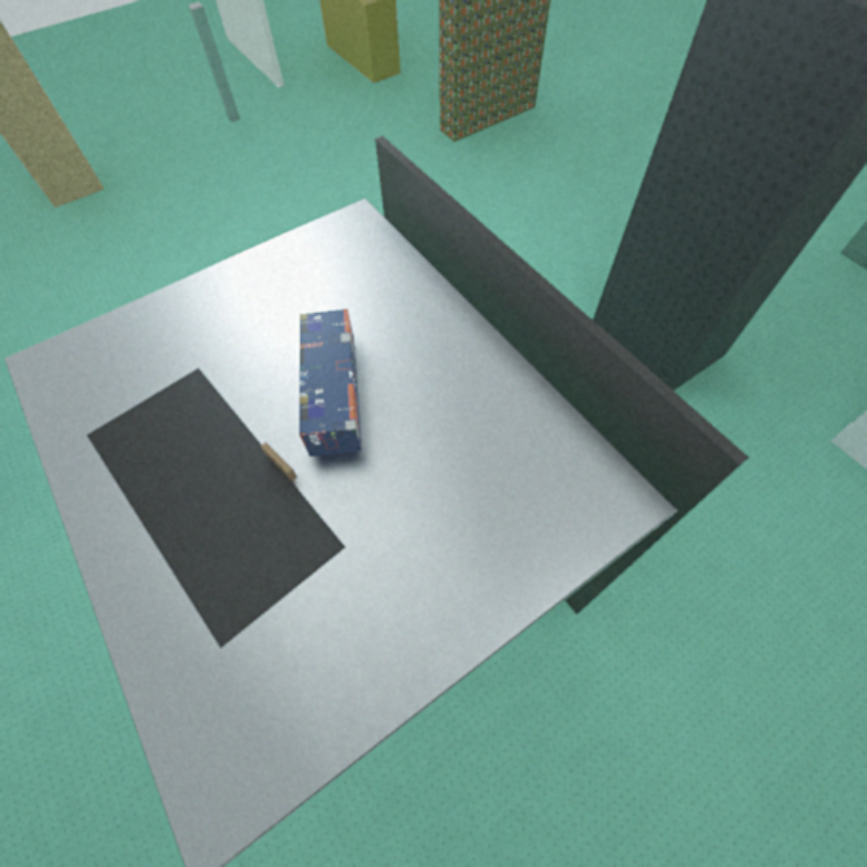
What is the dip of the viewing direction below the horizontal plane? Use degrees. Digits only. 60
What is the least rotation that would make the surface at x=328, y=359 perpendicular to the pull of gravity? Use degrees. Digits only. 0
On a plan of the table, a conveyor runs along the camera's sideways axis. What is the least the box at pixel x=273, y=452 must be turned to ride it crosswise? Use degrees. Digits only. 44
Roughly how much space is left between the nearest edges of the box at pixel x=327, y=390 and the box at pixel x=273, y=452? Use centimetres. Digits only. 3.5
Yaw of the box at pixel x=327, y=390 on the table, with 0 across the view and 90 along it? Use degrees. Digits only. 83
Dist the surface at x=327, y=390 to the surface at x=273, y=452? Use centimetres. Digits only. 13.0
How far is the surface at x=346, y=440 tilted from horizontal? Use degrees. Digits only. 90
